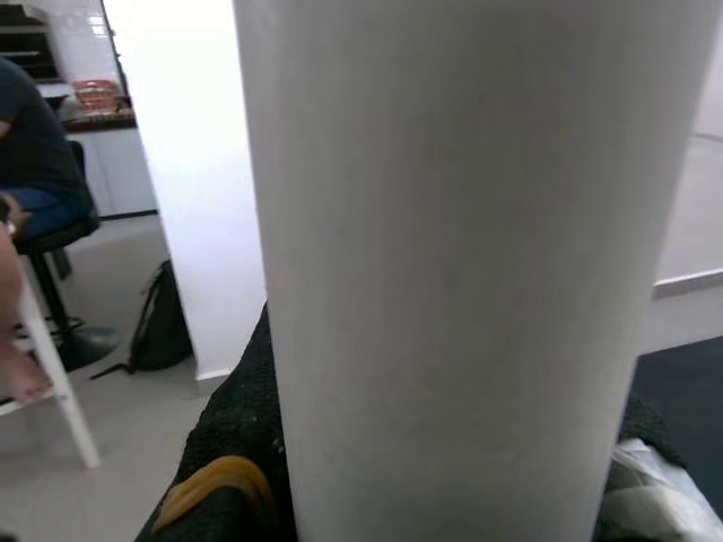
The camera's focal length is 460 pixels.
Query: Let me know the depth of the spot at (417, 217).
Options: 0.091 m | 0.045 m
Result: 0.045 m
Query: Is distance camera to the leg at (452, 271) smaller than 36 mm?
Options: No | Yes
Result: No
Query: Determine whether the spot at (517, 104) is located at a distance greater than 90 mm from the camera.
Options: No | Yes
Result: No
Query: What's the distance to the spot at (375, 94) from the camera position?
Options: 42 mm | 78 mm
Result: 42 mm
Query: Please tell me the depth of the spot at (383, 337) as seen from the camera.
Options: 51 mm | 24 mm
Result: 51 mm
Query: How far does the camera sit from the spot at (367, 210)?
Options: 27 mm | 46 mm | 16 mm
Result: 46 mm
